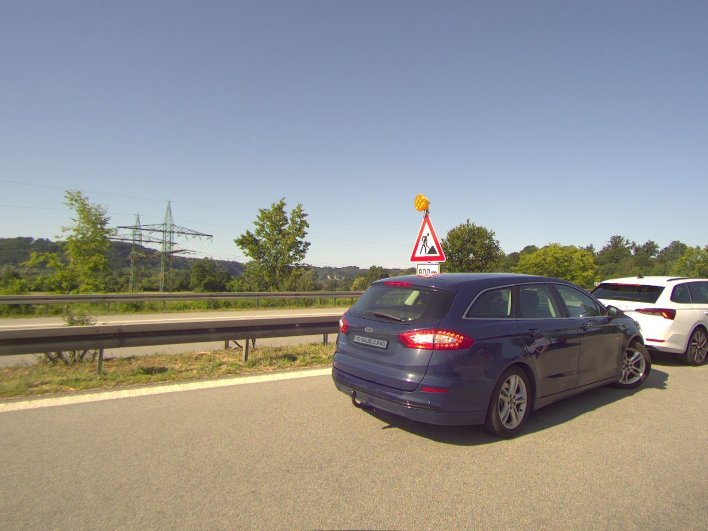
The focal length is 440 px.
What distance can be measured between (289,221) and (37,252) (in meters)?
13.1

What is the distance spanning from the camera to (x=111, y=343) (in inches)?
225

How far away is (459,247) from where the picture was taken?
4060cm

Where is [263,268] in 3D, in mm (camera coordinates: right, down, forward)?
(-5519, 188, 26513)

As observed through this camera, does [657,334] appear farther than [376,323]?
Yes

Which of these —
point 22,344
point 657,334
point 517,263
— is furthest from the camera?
point 517,263

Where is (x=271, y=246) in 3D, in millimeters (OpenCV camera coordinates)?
(-4947, -1114, 26402)

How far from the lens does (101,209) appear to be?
21.3 m

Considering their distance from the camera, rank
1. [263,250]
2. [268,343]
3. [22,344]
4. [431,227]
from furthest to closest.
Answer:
[263,250] > [268,343] > [431,227] > [22,344]

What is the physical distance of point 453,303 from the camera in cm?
381

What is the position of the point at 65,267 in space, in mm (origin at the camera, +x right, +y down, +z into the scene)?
(-13098, 65, 19956)

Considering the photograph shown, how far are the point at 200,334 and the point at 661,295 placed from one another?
24.3 feet

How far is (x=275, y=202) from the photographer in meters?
27.3

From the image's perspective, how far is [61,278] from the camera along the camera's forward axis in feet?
69.5

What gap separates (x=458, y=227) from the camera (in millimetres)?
40562

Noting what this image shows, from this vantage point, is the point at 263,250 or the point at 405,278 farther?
the point at 263,250

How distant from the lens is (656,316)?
7.06 m

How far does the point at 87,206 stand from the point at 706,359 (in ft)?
77.3

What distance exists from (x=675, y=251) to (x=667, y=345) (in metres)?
67.7

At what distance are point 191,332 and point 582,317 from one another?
511cm

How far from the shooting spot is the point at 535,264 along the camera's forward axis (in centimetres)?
4509

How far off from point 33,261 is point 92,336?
17901 mm

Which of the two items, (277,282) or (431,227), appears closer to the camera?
(431,227)
